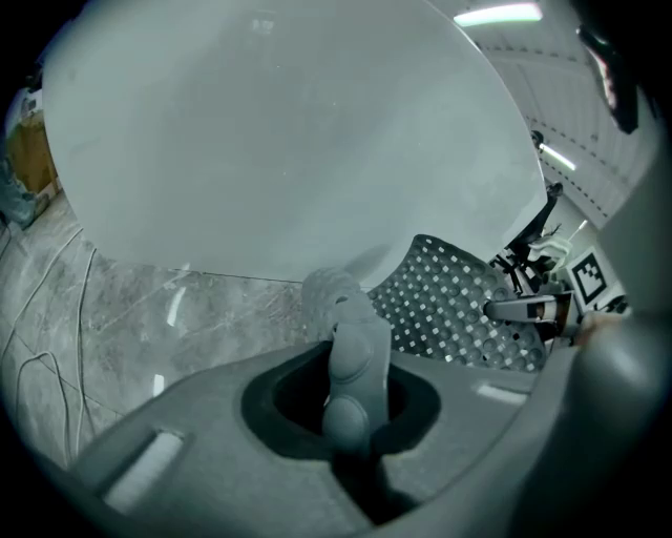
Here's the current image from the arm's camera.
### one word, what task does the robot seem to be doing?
Unclear

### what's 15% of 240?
It's 36.

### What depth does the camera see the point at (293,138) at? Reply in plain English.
Approximately 17.7 cm.

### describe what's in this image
A fisheye wrist view of a grey gripper next to a large smooth white surface, with a dark studded pad, a marble-look floor with cables on it, and a black-and-white square marker off to the right.

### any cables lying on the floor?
Yes, on the left side.

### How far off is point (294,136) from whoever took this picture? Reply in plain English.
About 17.5 cm from the camera.

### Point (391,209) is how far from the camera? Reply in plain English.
About 29.8 cm from the camera.

